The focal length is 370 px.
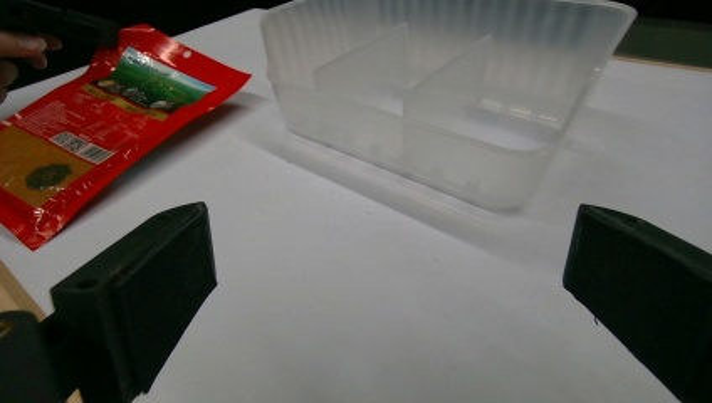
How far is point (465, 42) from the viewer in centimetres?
31.2

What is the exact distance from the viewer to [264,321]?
18.4 cm

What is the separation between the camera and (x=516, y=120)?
1.012 ft

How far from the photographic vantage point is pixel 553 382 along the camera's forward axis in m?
0.15

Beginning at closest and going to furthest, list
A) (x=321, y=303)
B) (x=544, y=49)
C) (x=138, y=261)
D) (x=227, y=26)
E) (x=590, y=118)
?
(x=138, y=261), (x=321, y=303), (x=544, y=49), (x=590, y=118), (x=227, y=26)

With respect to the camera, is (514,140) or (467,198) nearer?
(467,198)

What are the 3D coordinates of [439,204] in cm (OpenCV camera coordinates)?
(5.5, 0.2, 23.9)

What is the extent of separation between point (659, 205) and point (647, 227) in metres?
0.20

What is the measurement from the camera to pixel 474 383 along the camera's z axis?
0.15m

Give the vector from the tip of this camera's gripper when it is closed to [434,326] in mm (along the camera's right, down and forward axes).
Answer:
(29, 54, 64)

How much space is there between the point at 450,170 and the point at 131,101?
29.3 cm

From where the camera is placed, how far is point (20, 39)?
30.0 centimetres

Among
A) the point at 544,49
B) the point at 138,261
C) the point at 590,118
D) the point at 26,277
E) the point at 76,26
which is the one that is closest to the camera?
the point at 138,261

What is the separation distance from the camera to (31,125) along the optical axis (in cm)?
31.3

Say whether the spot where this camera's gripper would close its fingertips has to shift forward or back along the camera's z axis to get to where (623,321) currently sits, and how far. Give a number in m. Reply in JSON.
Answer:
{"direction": "back", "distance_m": 0.037}

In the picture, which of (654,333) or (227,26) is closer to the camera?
(654,333)

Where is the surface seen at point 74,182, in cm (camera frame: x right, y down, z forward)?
(-21.0, -1.4, 27.0)

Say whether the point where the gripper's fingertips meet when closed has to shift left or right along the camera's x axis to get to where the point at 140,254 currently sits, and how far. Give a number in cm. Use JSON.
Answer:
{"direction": "left", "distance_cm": 4.8}

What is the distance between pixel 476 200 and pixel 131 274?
0.673ft

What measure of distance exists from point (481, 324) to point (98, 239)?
23.9cm

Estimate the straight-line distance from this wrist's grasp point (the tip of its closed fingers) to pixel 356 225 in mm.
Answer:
118

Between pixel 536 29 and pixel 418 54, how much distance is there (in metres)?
0.10

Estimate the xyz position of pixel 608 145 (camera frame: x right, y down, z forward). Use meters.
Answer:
(0.193, -0.043, 0.276)

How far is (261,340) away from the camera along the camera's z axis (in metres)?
0.18

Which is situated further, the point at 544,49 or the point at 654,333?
the point at 544,49

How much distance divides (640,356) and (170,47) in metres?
0.42

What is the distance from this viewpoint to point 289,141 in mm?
309
